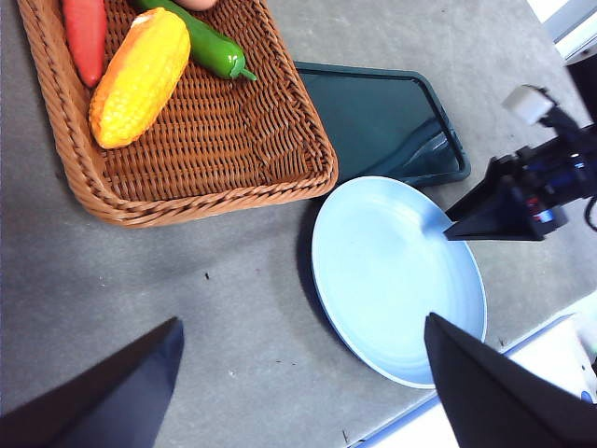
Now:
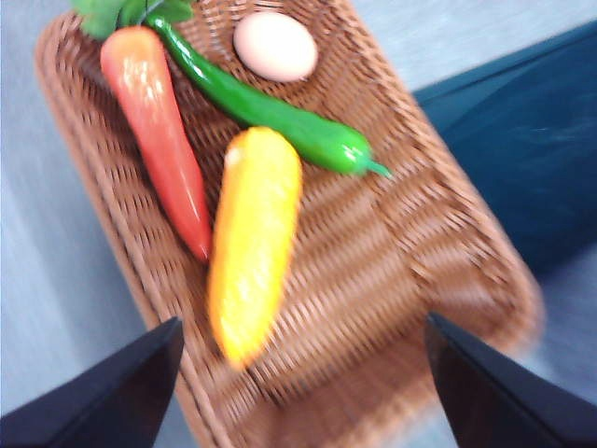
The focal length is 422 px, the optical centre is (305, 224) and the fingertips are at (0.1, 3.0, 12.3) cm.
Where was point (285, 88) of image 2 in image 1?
[191, 12]
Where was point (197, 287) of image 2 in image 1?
[84, 101]
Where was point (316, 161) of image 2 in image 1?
[203, 58]
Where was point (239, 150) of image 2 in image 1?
[146, 16]
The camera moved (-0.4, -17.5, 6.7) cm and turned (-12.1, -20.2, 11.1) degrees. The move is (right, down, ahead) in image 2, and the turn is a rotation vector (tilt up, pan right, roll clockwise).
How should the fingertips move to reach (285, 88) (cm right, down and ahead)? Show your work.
Match in image 1: (191, 12)
Lens distortion: small
Corrected for the turn = (191, 12) rotated by (12.1, 20.2, -11.1) degrees = (287, -84)
Disparity in y = -84 - 88 = -172 px
Pixels from centre = -84 - 224 = -308 px
Depth = (focal length * move down - pixels from centre * move ahead) / disparity = (422 * (-17.5) - (-308) * 6.7) / (-172) = (-7385 - (-2063.6)) / (-172) = -5321.4 / (-172) = 30.9 cm
Right of the camera = (x - centre x) * depth / focal length = (285 - 305) * 30.9 / 422 = -1.5 cm
Down from the camera = (y - centre y) * depth / focal length = (88 - 224) * 30.9 / 422 = -10.0 cm
From the fingertips = (right, down, depth) - fingertips = (-1.5, -10.0, 30.9) - (0.1, 3.0, 12.3) = (-1.6, -13.0, 18.6) cm
Between the fingers? no
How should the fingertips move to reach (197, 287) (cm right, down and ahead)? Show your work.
Match in image 1: (84, 101)
Lens distortion: small
Corrected for the turn = (84, 101) rotated by (12.1, 20.2, -11.1) degrees = (214, 49)
Disparity in y = 49 - 287 = -238 px
Pixels from centre = 49 - 224 = -175 px
Depth = (focal length * move down - pixels from centre * move ahead) / disparity = (422 * (-17.5) - (-175) * 6.7) / (-238) = (-7385 - (-1172.5)) / (-238) = -6212.5 / (-238) = 26.1 cm
Right of the camera = (x - centre x) * depth / focal length = (197 - 305) * 26.1 / 422 = -6.7 cm
Down from the camera = (y - centre y) * depth / focal length = (287 - 224) * 26.1 / 422 = 3.9 cm
From the fingertips = (right, down, depth) - fingertips = (-6.7, 3.9, 26.1) - (0.1, 3.0, 12.3) = (-6.8, 0.9, 13.8) cm
Between the fingers? no
